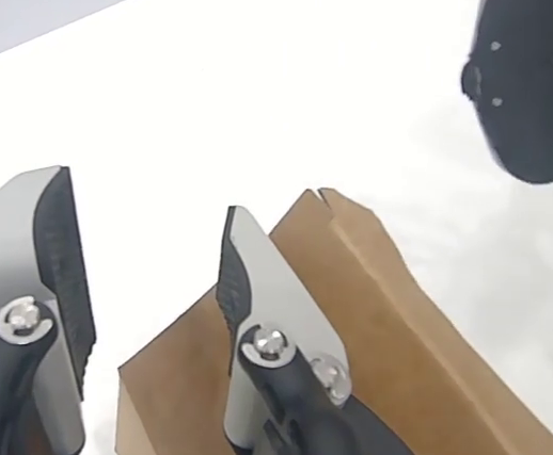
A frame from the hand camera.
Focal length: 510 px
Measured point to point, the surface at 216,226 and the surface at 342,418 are 24 cm apart.
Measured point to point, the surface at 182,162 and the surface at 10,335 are 27 cm apart.
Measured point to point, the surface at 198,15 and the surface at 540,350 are 37 cm apart.
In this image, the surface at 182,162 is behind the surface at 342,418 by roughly 26 cm.
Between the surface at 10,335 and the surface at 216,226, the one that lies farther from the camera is the surface at 216,226.
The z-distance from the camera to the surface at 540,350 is 30 cm.
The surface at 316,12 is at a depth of 50 cm.
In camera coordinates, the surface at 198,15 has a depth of 46 cm.
